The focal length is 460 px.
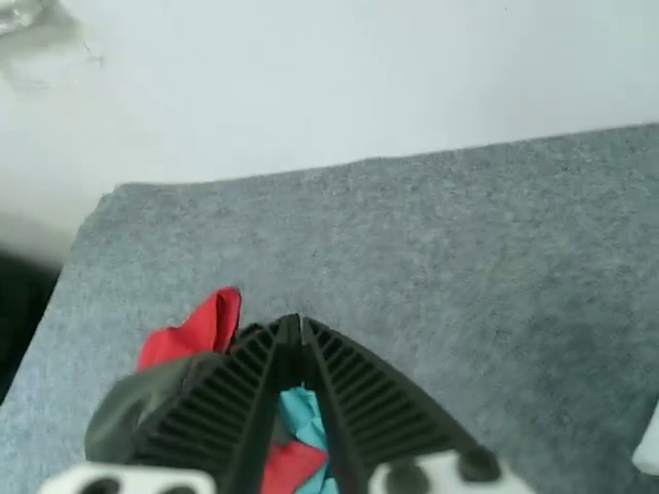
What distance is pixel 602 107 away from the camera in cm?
46.5

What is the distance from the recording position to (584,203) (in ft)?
1.442

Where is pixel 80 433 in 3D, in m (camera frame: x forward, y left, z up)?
(0.436, 0.231, -0.174)

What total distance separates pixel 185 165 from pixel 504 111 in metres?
0.368

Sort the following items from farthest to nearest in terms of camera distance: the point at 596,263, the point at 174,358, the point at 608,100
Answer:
the point at 608,100, the point at 596,263, the point at 174,358

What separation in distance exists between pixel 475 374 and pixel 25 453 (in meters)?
0.421

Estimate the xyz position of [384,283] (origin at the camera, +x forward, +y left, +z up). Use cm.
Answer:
(44.4, -5.4, -3.4)

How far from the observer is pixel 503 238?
1.444 ft

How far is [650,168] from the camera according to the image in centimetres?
44.2

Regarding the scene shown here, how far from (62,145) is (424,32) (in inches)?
16.96

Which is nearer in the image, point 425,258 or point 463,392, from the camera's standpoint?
point 463,392

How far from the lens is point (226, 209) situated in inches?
21.91

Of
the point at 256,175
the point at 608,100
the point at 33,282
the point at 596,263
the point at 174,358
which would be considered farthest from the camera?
the point at 33,282

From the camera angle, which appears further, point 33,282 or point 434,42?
point 33,282

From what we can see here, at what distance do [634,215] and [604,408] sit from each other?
182 millimetres

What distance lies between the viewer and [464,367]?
1.252 ft

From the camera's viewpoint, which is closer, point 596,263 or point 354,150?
point 596,263

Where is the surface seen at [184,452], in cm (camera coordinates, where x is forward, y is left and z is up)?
(8.2, 2.5, -3.6)

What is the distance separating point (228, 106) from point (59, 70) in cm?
16.7

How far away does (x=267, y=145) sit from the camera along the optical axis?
0.535 meters

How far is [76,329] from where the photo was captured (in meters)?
0.509

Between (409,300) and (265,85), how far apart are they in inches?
10.07

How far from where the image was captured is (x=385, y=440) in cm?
8.6
